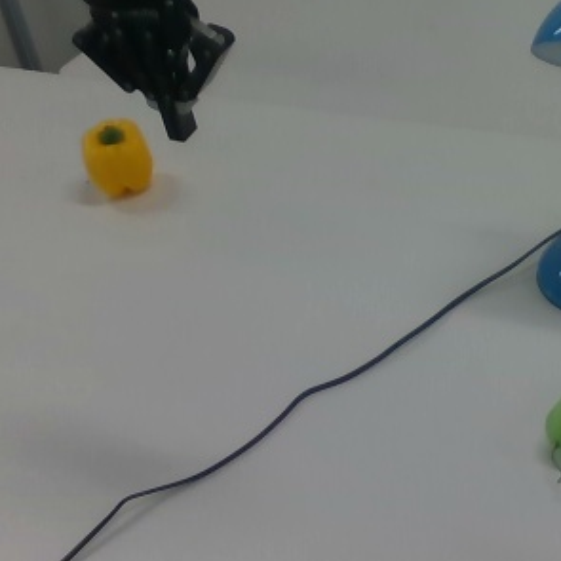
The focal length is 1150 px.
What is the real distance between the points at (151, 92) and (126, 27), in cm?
5.6
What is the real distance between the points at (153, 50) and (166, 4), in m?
0.040
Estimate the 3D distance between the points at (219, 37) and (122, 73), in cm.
9.2
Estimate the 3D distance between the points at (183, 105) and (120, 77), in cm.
5.1
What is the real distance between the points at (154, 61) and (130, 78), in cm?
4.1
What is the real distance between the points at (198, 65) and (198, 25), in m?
0.029
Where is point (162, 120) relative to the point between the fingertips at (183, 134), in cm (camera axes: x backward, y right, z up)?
1.7, -1.2, 1.0
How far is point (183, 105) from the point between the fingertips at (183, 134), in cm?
3.5
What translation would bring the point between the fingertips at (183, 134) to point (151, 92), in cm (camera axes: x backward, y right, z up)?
3.4, -1.7, 3.0
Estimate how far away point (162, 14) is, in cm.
81.7
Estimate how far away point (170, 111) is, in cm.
87.5
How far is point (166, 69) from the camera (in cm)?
84.4
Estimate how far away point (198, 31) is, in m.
0.824
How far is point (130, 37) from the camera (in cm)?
83.8
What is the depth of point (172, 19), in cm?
81.7
